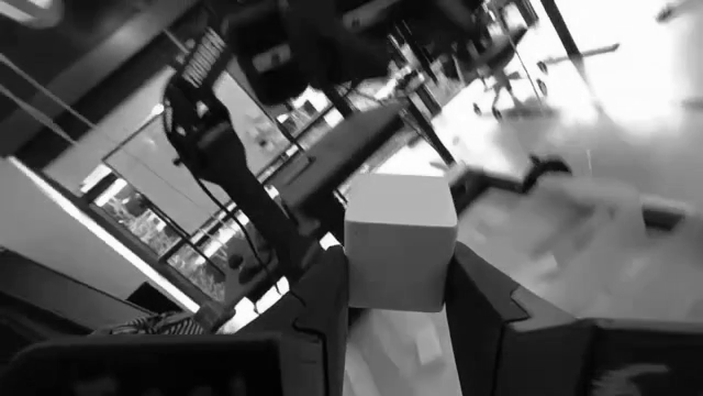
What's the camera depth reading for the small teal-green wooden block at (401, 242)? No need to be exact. about 0.1 m
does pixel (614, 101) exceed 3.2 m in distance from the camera no
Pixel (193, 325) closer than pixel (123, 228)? yes
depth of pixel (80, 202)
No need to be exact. about 3.1 m
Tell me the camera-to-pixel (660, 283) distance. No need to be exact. about 0.3 m
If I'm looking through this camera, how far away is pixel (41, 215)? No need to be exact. about 2.8 m
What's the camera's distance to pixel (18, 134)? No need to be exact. about 2.7 m
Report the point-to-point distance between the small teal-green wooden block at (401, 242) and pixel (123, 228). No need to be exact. about 3.9 m
